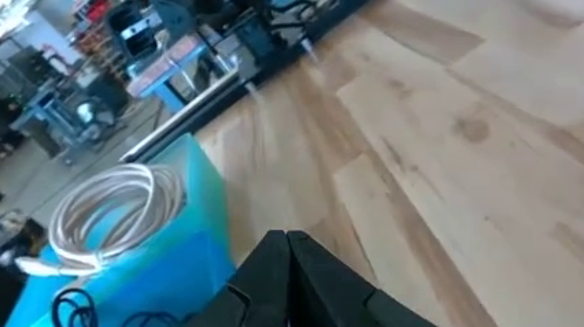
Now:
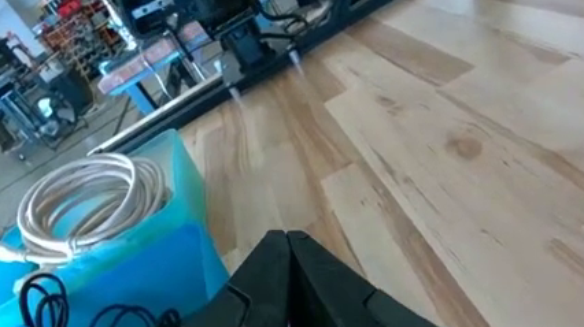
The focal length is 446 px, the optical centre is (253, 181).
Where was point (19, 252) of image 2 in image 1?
[54, 266]
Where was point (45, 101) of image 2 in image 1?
[85, 107]
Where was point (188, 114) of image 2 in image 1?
[209, 112]
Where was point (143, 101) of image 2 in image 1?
[173, 99]
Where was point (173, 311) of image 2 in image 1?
[194, 315]
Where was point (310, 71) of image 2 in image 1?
[323, 59]
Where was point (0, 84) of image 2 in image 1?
[41, 94]
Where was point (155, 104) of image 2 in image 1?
[185, 101]
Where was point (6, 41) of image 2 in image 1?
[42, 53]
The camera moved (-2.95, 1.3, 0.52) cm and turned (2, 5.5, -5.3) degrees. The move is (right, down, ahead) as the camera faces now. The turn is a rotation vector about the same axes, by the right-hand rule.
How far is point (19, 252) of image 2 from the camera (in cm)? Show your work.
Match in image 1: (54, 266)
Lens distortion: small
With the camera's turn undone = (54, 266) rotated by (-2, -5.5, 5.3) degrees = (-10, 265)
Parallax in x = -10 − 19 = -29 px
Pixels from centre = -10 − 253 = -263 px
Depth = (focal length × move right − pixels from centre × move ahead) ÷ parallax = (446 × (-2.95) − (-263) × 0.52) ÷ (-29) = (-1315.7 − (-136.76)) ÷ (-29) = -1178.94 ÷ (-29) = 40.7 cm
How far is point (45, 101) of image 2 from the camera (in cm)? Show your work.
Match in image 1: (85, 107)
Lens distortion: small
With the camera's turn undone = (85, 107) rotated by (-2, -5.5, 5.3) degrees = (43, 102)
Parallax in x = 43 − 45 = -2 px, too small to triangulate
Depth by eye ≈ 476.1 cm
